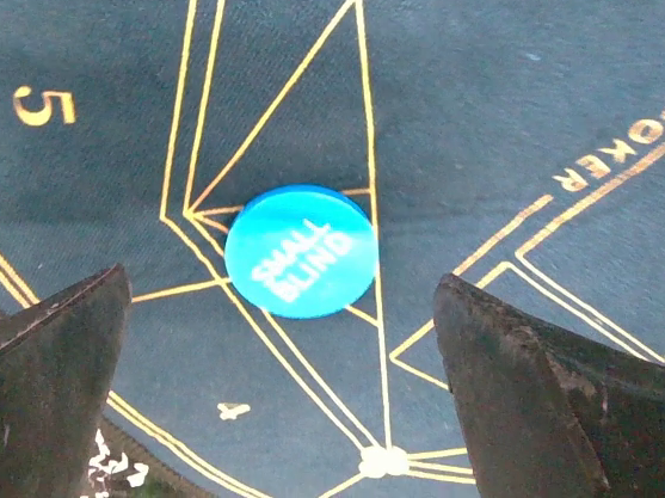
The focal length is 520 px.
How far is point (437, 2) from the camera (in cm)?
13.0
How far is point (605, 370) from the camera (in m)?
0.08
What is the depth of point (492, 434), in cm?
10.5
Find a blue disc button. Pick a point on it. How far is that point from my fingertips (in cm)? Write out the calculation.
Where the fingertips would meet: at (277, 277), depth: about 14.9 cm
Blue disc button: at (300, 244), depth: about 16.6 cm
Ahead = object depth - fingertip depth = 16.6 - 14.9 = 1.7 cm
Right of the fingertips: about 0.7 cm
Down from the fingertips: about -0.9 cm
Distance = sqrt(ahead^2 + right^2 + down^2) = sqrt(1.7^2 + 0.7^2 + (-0.9)^2) = 2.0 cm
